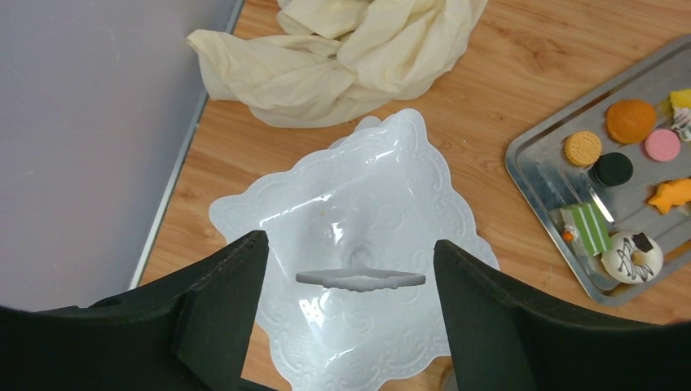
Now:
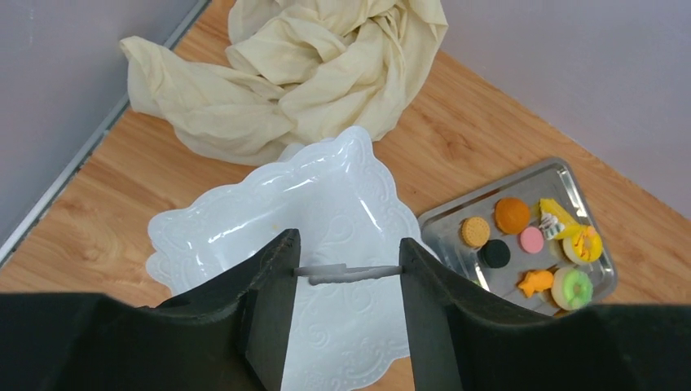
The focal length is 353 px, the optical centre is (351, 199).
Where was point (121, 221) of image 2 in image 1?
hidden
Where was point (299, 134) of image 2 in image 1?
[363, 84]
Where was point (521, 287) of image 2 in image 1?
[653, 204]
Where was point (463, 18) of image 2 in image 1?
out of view
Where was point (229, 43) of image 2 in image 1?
[279, 9]
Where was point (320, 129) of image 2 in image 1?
[382, 72]
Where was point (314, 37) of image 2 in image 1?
out of view
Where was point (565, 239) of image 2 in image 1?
out of view
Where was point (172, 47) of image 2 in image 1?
[232, 30]
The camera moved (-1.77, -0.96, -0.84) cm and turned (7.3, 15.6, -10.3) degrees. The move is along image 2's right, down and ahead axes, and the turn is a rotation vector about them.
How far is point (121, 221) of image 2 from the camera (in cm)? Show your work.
In image 1: hidden, so can't triangulate
Depth: about 42.2 cm
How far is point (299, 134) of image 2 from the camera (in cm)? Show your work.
In image 1: (363, 84)
Lens distortion: small
Corrected for the turn = (363, 84) rotated by (-7.3, -15.6, 10.3) degrees = (283, 126)
Parallax in x = 283 - 299 = -16 px
Pixels from centre = 283 - 351 = -68 px
Depth = (focal length * move right - pixels from centre * move ahead) / parallax = (353 * (-1.77) - (-68) * (-0.84)) / (-16) = (-624.81 - 57.12) / (-16) = -681.93 / (-16) = 42.6 cm
